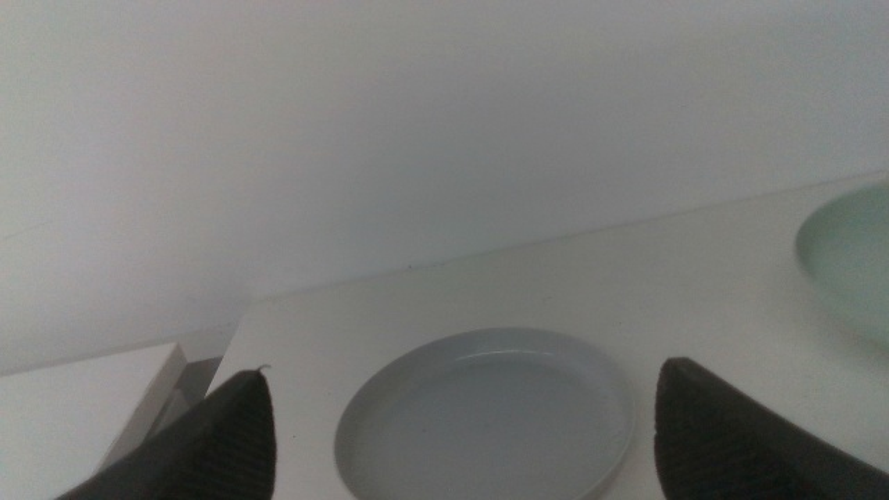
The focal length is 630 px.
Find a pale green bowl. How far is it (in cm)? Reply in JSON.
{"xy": [848, 257], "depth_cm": 50.3}
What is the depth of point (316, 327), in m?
0.584
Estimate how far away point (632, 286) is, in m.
0.535
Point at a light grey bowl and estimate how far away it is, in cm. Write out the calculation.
Pixel: (479, 418)
Edge pixels: (343, 413), (634, 413)
Apparent size = 634 - 343 = 291 px
Real size ≈ 18.9 cm
Depth = focal length × real size / apparent size = 630 × 18.9 / 291 = 40.9 cm
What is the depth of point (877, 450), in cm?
32.8
